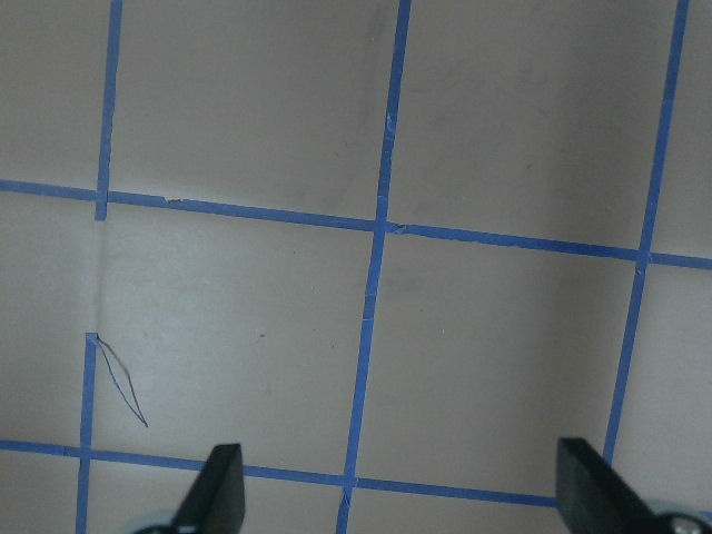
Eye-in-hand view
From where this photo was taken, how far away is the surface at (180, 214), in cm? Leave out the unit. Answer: 46.0
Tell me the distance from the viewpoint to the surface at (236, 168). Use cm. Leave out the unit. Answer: 45.6
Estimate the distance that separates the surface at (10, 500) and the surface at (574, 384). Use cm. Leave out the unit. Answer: 54.2
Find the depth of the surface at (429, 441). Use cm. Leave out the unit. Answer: 48.3
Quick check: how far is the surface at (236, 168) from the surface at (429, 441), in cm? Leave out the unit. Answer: 30.5
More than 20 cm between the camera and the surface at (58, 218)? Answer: Yes.
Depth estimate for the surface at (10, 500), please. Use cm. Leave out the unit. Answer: 48.6
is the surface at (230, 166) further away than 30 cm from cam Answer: Yes.
